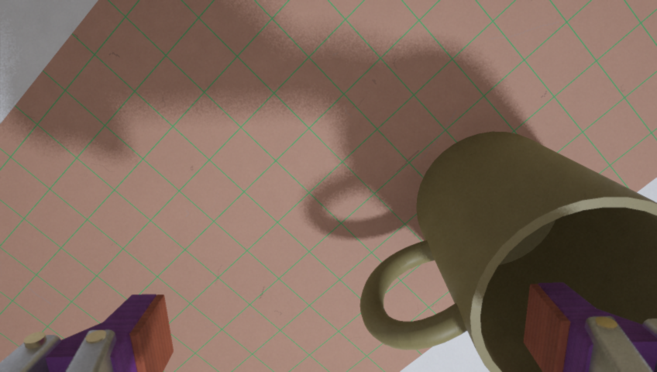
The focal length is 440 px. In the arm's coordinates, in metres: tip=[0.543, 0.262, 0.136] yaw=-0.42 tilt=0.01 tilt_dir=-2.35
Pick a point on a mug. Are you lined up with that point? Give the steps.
Mug: pixel (490, 219)
Where the gripper would land: (341, 205)
Gap right in the picture ~ 0.047 m
Gap up in the picture ~ 0.023 m (as if seen from straight overhead; perspective puts the point's pixel below the landing spot)
Picture right, in the arm's axes = (cos(yaw), sin(yaw)) = (cos(-0.42), sin(-0.42)) = (0.913, -0.408)
Picture up, in the arm's axes = (-sin(yaw), cos(yaw)) = (0.408, 0.913)
Move = gap right * picture right + gap up * picture up = 0.047 * (0.913, -0.408) + 0.023 * (0.408, 0.913) = (0.052, 0.002) m
Target = tip + move = (0.543, 0.262) + (0.052, 0.002) = (0.595, 0.264) m
Distance to move = sqrt(0.052**2 + 0.002**2) = 0.052 m
Lined up (within 0.02 m)? 0.052 >= 0.02, so no
